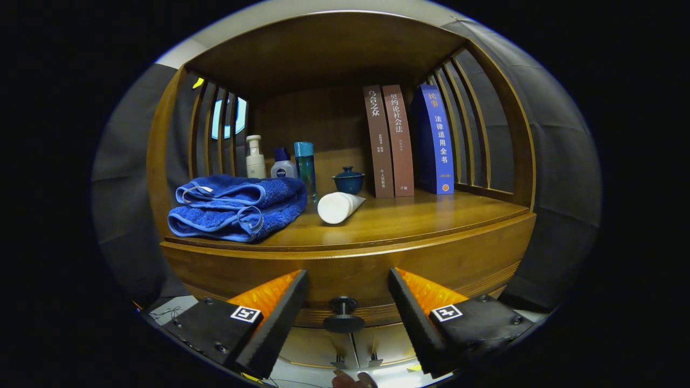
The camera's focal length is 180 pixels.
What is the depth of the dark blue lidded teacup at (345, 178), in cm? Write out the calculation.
Actual size ≈ 6.5 cm
Endpoints: (333, 176), (363, 182)
Size in the image = √((363 - 333)² + (182 - 176)²) = 31 px
Depth = focal length × actual size / size in the image = 180 × 6.5 / 31 = 37.7 cm
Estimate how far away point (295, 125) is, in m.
0.451
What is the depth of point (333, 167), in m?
0.480
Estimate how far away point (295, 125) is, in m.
0.451
